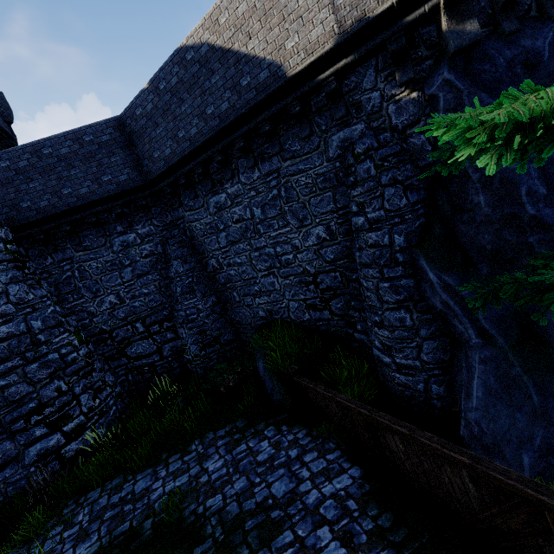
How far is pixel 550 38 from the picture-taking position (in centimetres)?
514

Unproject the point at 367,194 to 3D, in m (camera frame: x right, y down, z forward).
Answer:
(2.14, -1.96, 6.56)

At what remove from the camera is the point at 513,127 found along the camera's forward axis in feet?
4.27

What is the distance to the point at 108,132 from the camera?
34.1 feet

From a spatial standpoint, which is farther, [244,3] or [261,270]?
[261,270]

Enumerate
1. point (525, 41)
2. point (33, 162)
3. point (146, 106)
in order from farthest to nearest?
point (33, 162) → point (146, 106) → point (525, 41)

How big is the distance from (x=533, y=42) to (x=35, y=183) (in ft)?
48.1

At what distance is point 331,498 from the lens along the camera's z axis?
471cm

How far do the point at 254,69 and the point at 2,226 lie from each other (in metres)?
9.54

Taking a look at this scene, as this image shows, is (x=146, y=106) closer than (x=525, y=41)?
No

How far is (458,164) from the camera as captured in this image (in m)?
2.15

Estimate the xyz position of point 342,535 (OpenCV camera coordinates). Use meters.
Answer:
(0.94, 3.72, 3.99)

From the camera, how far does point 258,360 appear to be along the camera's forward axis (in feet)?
31.8

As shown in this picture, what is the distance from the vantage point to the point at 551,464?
4.29 m

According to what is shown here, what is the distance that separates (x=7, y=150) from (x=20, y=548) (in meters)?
12.0

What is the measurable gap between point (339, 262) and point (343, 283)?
2.19ft

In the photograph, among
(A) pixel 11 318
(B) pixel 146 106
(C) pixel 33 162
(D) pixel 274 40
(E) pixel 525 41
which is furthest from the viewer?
(C) pixel 33 162

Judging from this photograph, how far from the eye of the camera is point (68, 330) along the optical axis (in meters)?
9.62

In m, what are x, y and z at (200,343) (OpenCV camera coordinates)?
(-3.09, 2.67, 11.16)

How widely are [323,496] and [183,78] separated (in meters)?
11.0

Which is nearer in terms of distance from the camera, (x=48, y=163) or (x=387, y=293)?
(x=387, y=293)

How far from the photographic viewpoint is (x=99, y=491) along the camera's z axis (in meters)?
7.14

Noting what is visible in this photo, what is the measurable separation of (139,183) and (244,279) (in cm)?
556
